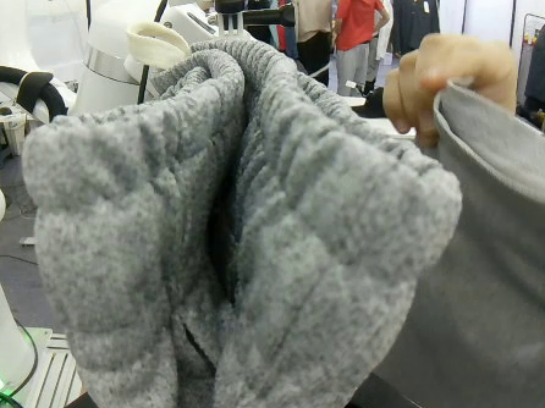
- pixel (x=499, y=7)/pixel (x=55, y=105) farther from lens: Pixel (x=499, y=7)
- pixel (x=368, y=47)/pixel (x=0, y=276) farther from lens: Pixel (x=368, y=47)
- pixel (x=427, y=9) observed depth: 4.0 m
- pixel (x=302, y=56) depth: 4.1 m
